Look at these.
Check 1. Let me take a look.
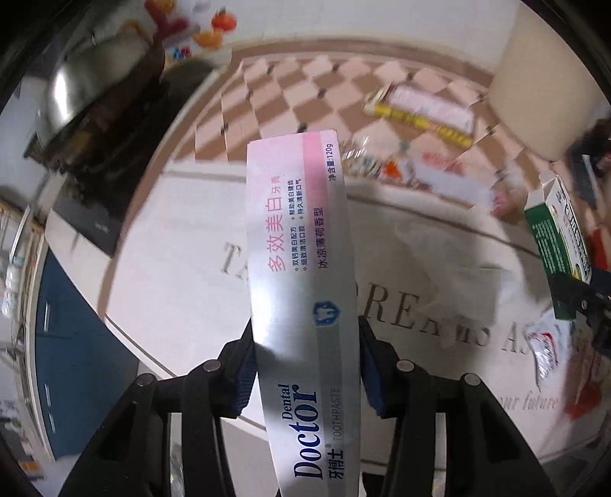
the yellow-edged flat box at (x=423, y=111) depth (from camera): 0.280 metres
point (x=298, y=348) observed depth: 0.104 metres
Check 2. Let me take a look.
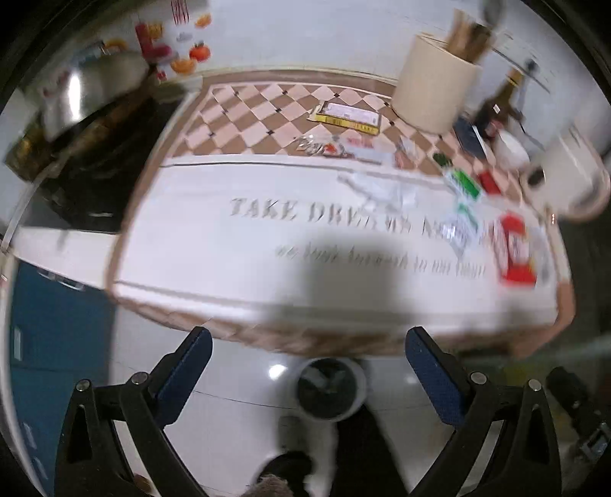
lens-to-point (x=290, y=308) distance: 0.290 metres
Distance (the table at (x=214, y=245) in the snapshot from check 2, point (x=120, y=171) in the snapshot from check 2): 0.335 metres
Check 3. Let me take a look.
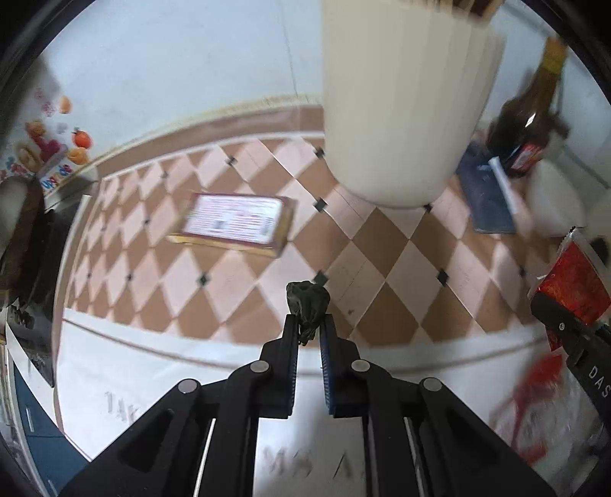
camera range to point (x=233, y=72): 0.259 metres
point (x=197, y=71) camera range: 0.246 metres
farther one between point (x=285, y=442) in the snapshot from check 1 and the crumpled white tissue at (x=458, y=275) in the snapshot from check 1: the crumpled white tissue at (x=458, y=275) in the snapshot from check 1
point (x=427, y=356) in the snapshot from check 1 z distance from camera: 0.181 metres
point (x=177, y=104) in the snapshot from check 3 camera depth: 0.300 metres
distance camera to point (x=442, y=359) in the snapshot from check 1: 0.177 metres
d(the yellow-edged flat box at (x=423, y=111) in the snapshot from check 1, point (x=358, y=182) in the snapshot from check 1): 0.190 metres
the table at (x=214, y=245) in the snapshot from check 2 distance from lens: 0.316 metres
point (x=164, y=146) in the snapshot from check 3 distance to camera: 0.370 metres
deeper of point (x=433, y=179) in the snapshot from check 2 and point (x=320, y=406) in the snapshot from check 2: point (x=320, y=406) in the snapshot from check 2
